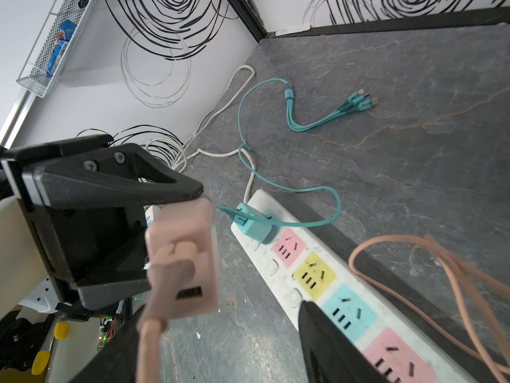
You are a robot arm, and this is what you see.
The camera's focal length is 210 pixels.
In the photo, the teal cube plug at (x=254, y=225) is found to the right of the gripper.
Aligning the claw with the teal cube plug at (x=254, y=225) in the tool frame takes 3.0 cm to the right and 5.9 cm down.
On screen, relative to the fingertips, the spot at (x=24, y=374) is lower.
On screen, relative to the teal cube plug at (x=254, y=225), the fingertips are lower.
